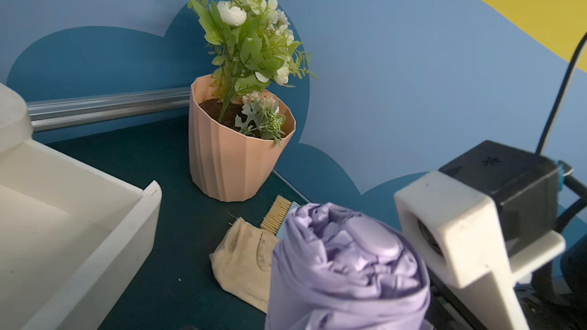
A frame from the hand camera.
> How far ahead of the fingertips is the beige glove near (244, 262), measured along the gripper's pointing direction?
29.0 cm
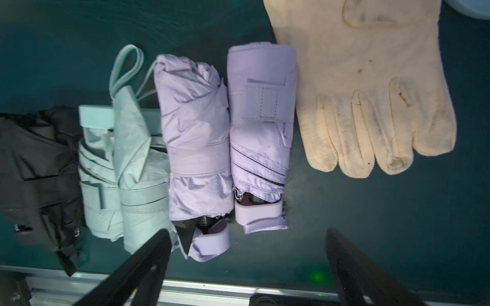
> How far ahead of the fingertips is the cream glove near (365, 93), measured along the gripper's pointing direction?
12.0 cm
